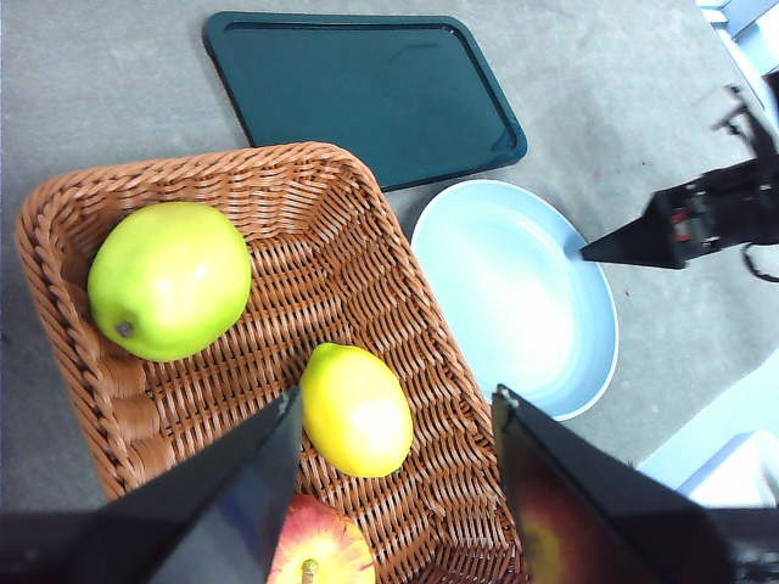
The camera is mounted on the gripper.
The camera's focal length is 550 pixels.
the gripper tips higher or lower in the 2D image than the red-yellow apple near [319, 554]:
Higher
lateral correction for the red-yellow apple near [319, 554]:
Left
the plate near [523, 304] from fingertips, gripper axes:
Right 0.106m, down 0.102m, forward 0.320m
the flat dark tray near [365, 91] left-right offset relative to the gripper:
Left 0.028m
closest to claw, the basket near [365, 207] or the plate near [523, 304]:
The basket
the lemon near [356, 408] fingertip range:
0.162m
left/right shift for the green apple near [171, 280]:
Left 0.104m
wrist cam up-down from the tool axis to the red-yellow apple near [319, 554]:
Down 0.119m
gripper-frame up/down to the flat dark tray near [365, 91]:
Up 0.067m
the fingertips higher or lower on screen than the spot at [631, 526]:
Higher
